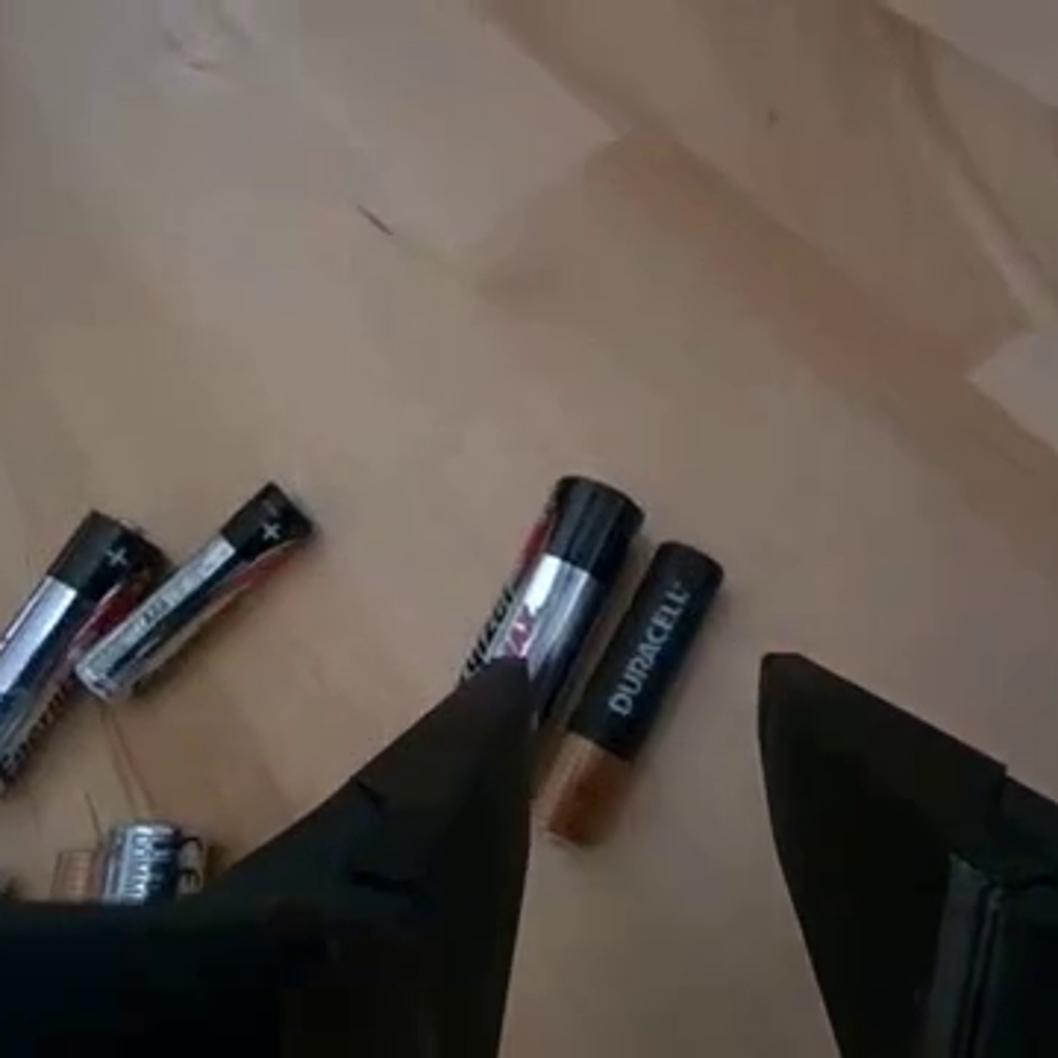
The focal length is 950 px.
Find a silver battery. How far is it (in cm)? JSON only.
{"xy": [148, 853], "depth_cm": 13.2}
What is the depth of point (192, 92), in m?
0.215
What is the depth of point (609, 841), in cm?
12.8
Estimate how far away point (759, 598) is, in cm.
13.6
